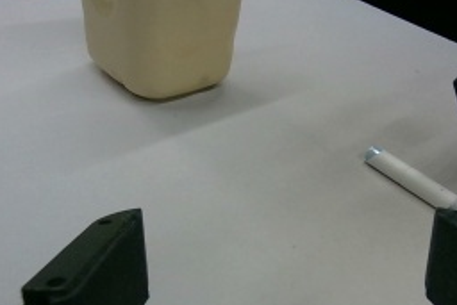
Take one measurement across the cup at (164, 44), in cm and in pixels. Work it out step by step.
True span ≈ 9.7 cm
Edge pixels: (88, 44), (232, 44)
Span in pixels = 232 - 88 = 144 px
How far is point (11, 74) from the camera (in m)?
0.255
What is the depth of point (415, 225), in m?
0.219
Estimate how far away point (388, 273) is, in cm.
18.9
